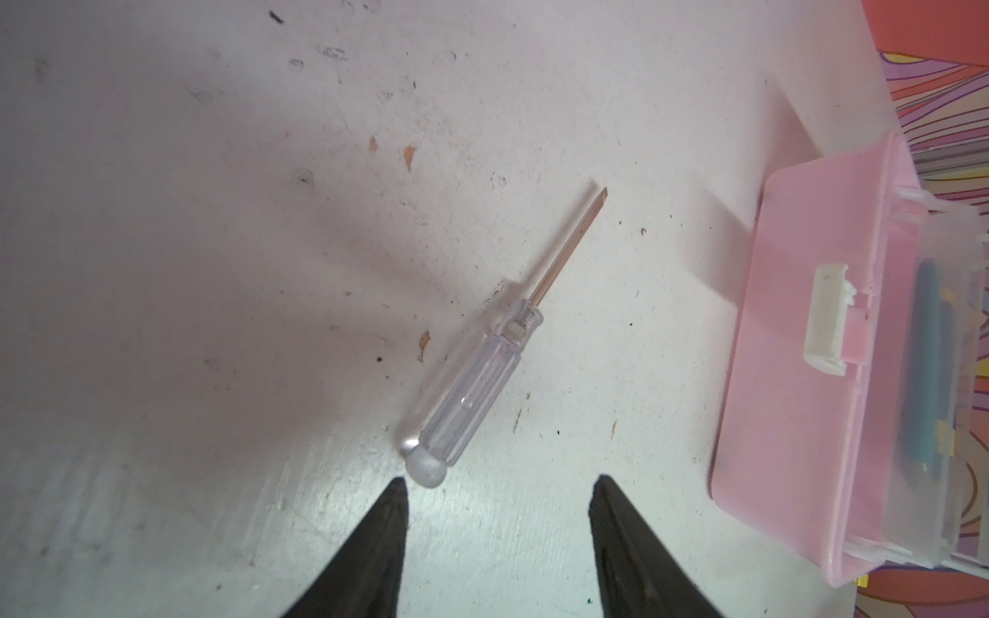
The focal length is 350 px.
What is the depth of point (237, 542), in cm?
10.2
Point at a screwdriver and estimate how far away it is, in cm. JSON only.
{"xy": [448, 432], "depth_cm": 13.7}
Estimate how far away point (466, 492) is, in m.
0.14
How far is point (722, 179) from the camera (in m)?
0.24
